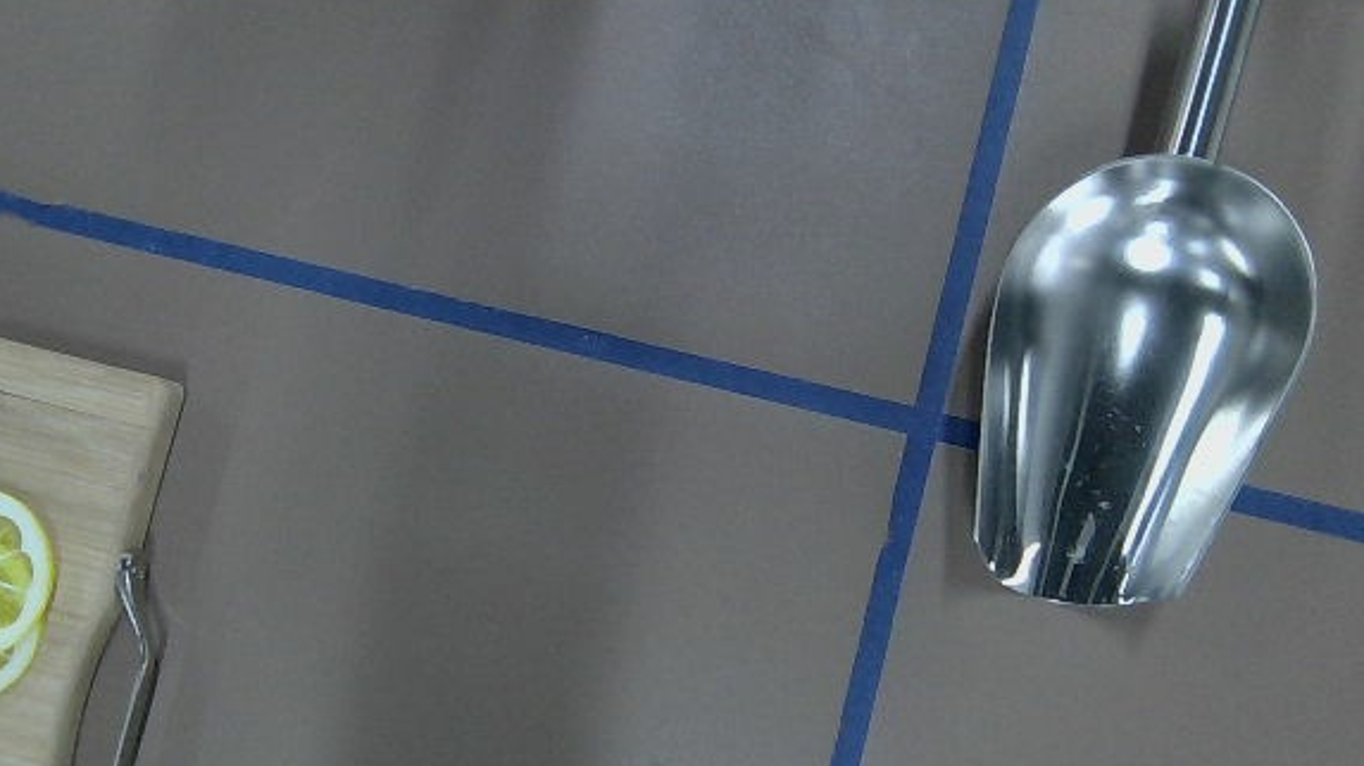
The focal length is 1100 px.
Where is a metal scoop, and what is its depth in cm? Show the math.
Location: (1155, 305)
Edge pixels: (1071, 187), (1313, 311)
Apparent span = √((1313 − 1071)² + (311 − 187)²) = 272 px
True span ≈ 8.1 cm
Distance = focal length × true span / apparent span = 1100 × 8.1 / 272 = 32.8 cm
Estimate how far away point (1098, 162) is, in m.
0.388
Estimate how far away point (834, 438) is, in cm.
38.5
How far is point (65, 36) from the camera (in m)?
0.412
